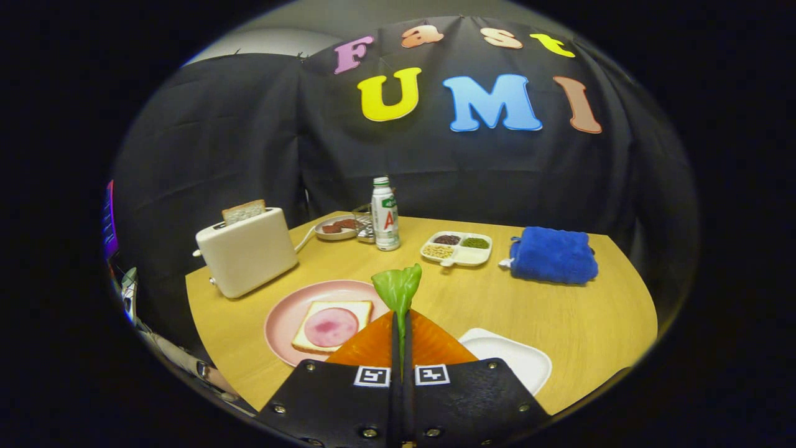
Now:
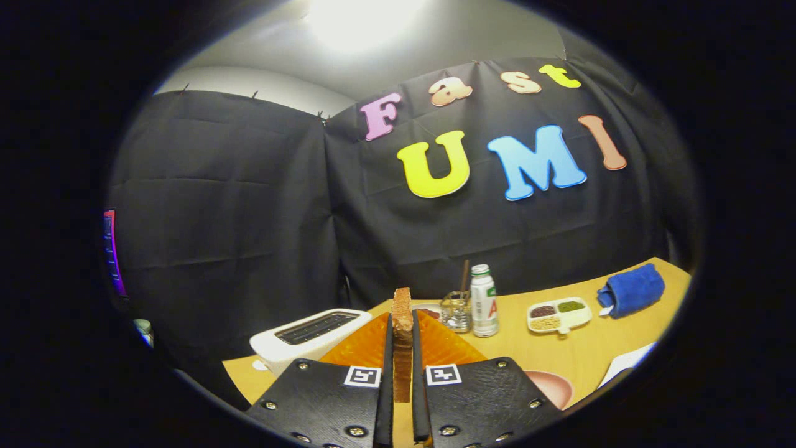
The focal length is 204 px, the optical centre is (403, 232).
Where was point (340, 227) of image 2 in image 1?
[303, 146]
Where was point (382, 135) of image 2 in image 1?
[348, 70]
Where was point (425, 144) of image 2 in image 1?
[384, 77]
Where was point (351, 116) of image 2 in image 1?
[326, 55]
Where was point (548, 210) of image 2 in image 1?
[492, 147]
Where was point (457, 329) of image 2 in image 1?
[365, 239]
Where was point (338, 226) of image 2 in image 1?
[301, 146]
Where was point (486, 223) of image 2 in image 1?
[425, 149]
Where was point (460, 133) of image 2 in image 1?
[418, 69]
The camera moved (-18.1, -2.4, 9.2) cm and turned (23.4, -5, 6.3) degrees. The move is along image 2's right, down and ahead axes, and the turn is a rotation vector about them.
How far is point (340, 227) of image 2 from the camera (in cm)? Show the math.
Same point in image 1: (303, 146)
Lens distortion: too large to triangulate
Depth by eye ≈ 105.2 cm
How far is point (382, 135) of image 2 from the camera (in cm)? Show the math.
Same point in image 1: (348, 70)
Lens distortion: too large to triangulate
Depth by eye ≈ 96.6 cm
